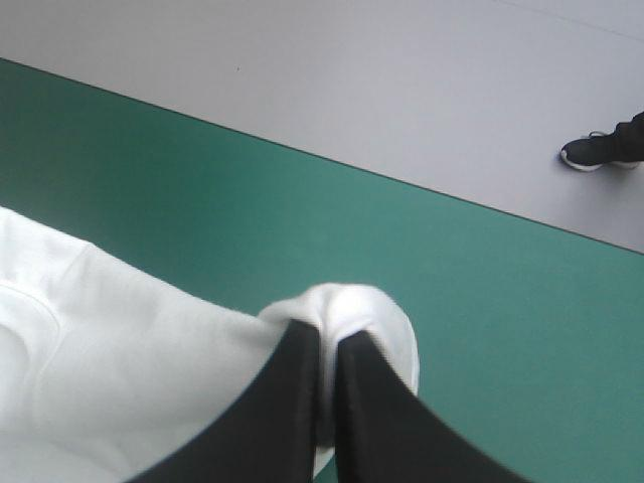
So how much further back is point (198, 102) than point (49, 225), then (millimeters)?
115 millimetres
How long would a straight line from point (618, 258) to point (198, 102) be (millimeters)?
441 millimetres
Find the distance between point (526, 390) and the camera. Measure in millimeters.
383 millimetres
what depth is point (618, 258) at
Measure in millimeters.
459 millimetres
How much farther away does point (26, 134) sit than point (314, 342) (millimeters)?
370 millimetres
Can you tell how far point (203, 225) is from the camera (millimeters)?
438 millimetres
